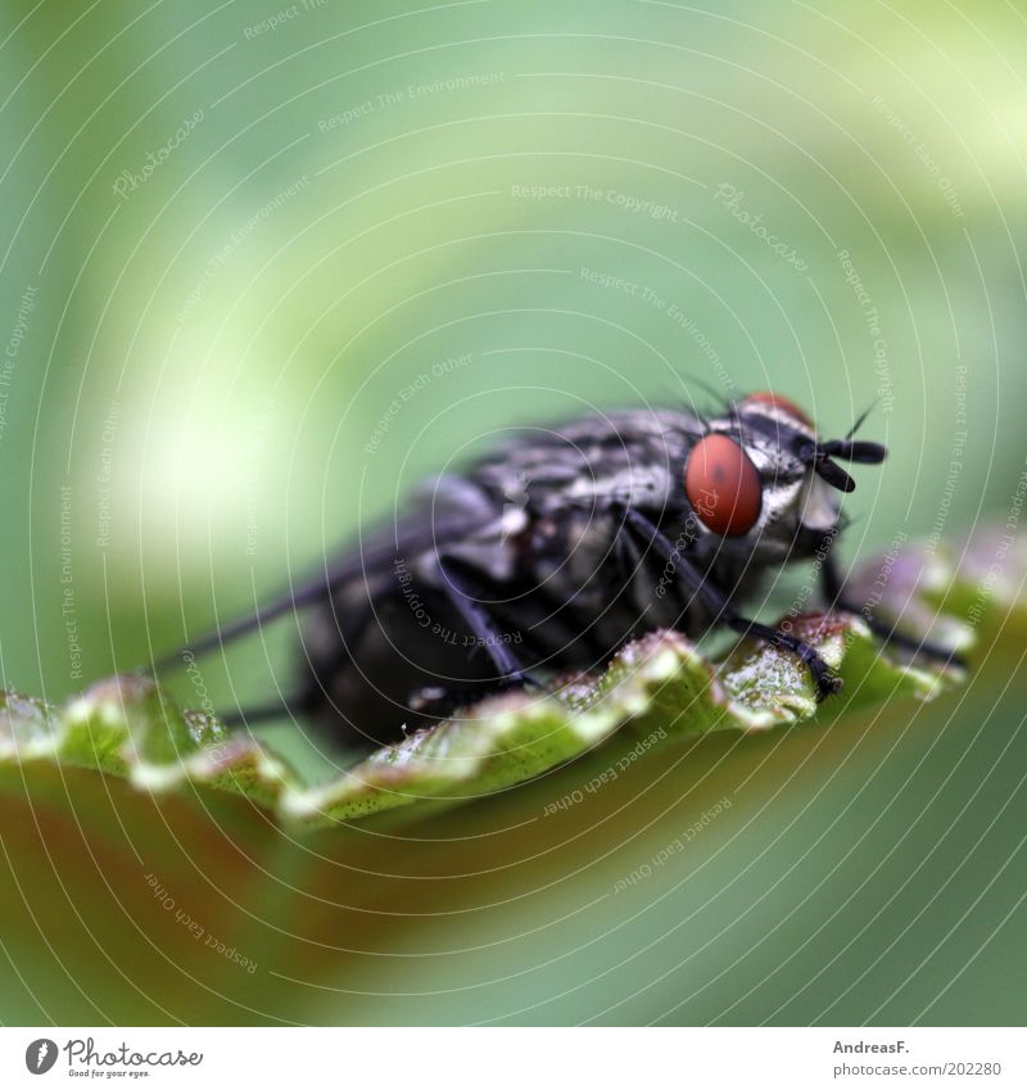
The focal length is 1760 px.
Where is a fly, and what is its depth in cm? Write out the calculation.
Position in the image: (569, 560)
Edge pixels: (164, 663), (883, 457)
Span in the image = √((883 − 164)² + (663 − 457)²) = 748 px
Real span ≈ 1.0 cm
Distance from the camera = focal length × real span / span in the image = 1760 × 1.0 / 748 = 2.4 cm
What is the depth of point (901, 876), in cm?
2.6
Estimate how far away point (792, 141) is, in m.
0.029
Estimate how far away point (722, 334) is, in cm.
2.9
